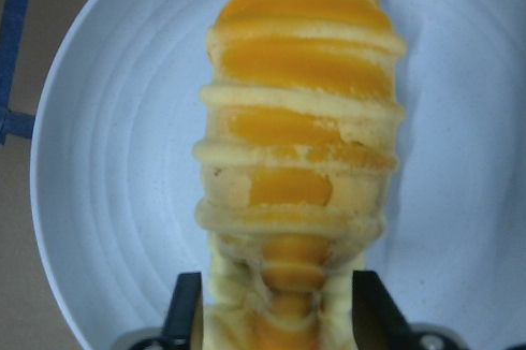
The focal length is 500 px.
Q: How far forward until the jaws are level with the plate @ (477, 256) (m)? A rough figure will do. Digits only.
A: 0.02
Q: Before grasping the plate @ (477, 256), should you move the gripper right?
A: yes
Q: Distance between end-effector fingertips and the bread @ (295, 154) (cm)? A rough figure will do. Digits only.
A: 5
